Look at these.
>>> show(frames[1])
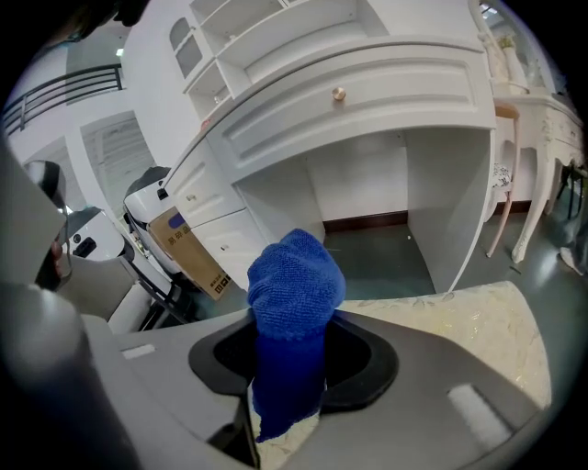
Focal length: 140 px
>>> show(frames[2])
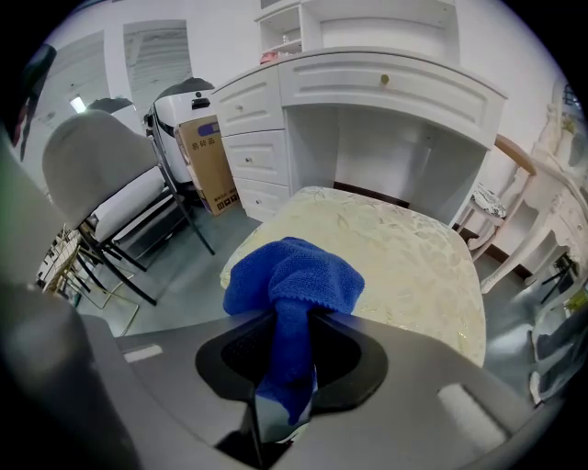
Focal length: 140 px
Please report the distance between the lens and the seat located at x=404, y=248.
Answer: Around 148 mm
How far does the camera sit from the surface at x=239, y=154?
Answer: Around 575 mm
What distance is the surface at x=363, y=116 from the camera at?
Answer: Around 631 mm
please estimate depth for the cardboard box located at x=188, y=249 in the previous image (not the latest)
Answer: Around 746 mm
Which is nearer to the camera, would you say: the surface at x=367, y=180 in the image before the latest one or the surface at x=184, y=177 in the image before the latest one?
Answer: The surface at x=184, y=177 in the image before the latest one
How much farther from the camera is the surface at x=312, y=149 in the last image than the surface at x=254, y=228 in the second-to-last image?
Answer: 170 mm
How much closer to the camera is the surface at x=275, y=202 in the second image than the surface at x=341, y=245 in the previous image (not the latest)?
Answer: 222 mm
